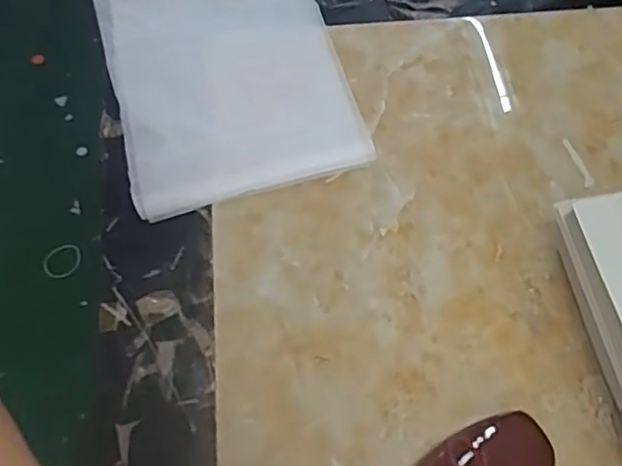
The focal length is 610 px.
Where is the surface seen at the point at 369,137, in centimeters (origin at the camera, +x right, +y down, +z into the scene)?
(5.3, -8.7, 55.2)

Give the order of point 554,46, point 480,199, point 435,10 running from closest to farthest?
point 480,199
point 554,46
point 435,10

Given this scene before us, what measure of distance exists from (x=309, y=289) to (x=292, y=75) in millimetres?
212

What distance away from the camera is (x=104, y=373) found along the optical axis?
1230mm

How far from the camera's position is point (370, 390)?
1.524 ft

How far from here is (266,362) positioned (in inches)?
18.72

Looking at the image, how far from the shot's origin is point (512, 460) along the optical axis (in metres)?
0.414

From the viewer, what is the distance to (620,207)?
43.3 cm

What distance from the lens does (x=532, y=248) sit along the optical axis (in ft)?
1.634

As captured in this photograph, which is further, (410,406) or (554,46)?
(554,46)

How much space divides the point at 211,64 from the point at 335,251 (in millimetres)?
228

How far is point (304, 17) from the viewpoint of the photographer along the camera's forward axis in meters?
0.616

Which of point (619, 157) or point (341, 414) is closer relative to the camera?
point (341, 414)

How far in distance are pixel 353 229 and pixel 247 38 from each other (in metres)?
0.237

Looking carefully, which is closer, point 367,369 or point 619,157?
point 367,369

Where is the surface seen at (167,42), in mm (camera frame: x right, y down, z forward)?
(-140, -190, 609)

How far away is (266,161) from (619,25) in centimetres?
39.6

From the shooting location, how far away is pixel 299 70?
581 millimetres

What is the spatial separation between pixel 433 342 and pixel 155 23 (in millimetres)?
412

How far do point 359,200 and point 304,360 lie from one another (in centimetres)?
13.6

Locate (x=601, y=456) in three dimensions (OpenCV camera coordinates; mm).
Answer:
(206, 156, 438)

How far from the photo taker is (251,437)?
456 millimetres

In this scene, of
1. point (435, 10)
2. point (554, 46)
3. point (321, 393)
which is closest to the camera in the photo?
point (321, 393)
